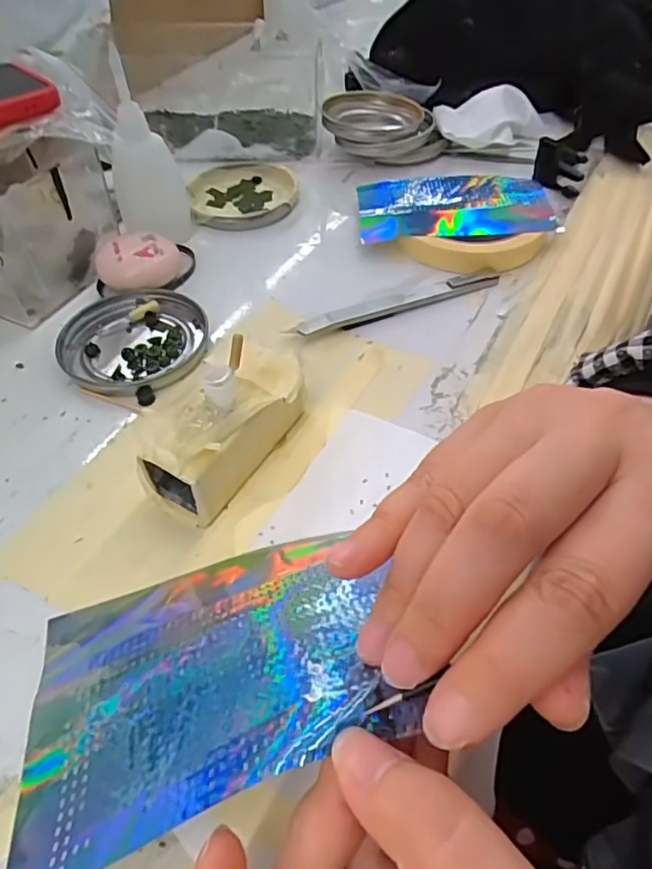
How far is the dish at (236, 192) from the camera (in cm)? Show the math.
Edges: (190, 200), (298, 192)
Physical size ≈ 8.0 cm
Size in pixels = √((298 − 190)² + (200 − 192)²) = 108 px
Focal length ≈ 580 px
Depth = focal length × physical size ÷ size in pixels = 580 × 8.0 ÷ 108 = 43.0 cm
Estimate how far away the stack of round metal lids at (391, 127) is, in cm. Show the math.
Edges: (322, 125), (444, 140)
Physical size ≈ 9.7 cm
Size in pixels = √((444 − 322)² + (140 − 125)²) = 123 px
Depth = focal length × physical size ÷ size in pixels = 580 × 9.7 ÷ 123 = 45.7 cm
